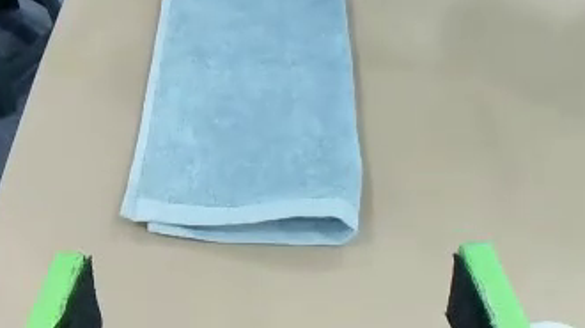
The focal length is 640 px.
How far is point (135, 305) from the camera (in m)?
0.425
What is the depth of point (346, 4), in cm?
63.3
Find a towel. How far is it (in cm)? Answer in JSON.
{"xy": [249, 156], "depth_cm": 50.7}
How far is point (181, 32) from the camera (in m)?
0.589
